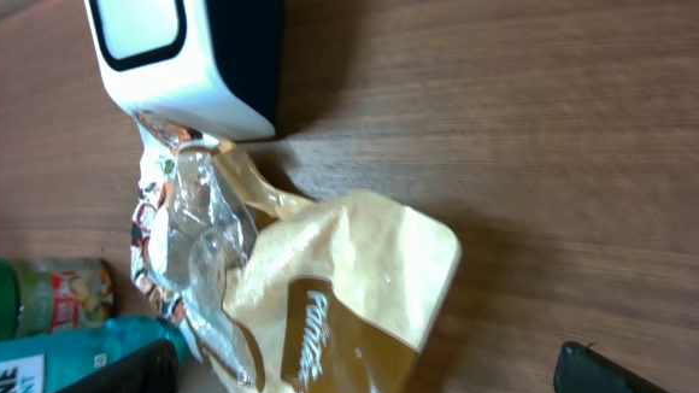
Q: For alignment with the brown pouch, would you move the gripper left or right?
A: left
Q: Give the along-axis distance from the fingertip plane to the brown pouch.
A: 2.2 inches
